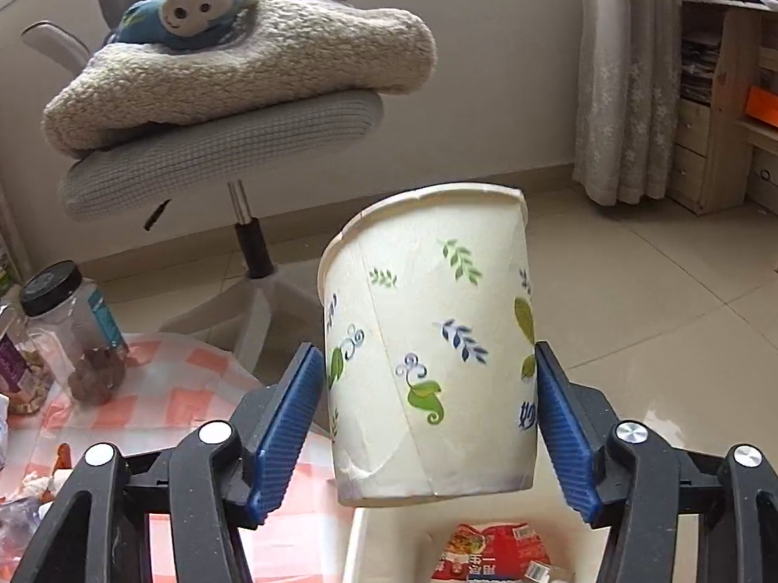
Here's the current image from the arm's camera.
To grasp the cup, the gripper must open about 5 cm.
